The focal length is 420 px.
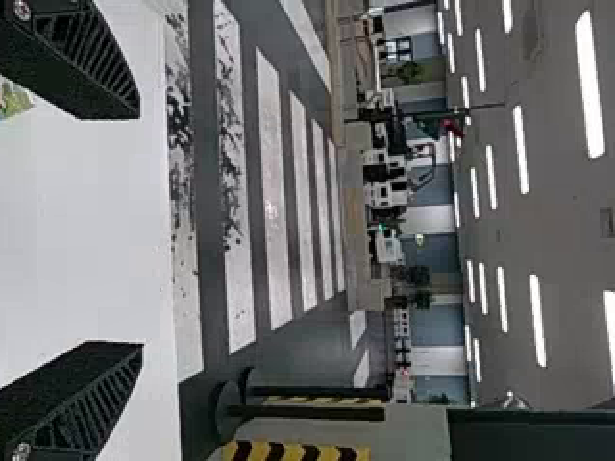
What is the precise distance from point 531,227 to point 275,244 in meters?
4.12

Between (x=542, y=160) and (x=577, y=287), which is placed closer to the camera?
(x=577, y=287)

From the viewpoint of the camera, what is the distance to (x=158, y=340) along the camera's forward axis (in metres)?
0.57

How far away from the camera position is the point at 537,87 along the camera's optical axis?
505.8 centimetres

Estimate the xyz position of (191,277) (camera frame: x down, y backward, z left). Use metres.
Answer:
(0.237, -2.079, 0.584)

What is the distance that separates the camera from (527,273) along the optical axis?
610.5 cm

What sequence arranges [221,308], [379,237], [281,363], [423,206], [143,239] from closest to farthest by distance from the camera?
[143,239] → [221,308] → [281,363] → [379,237] → [423,206]

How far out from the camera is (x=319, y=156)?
5246 mm

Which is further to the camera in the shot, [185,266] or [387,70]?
[387,70]

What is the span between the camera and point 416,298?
12.94 metres

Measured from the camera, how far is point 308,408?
2.17 metres

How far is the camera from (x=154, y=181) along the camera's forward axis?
60.0 cm

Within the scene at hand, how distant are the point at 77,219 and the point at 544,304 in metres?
6.03

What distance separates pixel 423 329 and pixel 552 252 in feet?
27.20

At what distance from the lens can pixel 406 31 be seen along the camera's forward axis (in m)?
13.45

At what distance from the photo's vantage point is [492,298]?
8.80 meters

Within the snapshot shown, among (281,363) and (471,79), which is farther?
(471,79)

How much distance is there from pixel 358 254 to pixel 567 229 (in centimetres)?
315.8

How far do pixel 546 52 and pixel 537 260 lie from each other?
2595mm

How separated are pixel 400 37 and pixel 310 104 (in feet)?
33.46

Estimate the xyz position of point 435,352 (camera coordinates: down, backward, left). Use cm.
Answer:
(366.4, -1259.3, -381.3)

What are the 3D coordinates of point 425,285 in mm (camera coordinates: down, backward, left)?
(1680, -12859, -3596)

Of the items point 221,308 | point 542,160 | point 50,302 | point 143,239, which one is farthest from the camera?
point 542,160
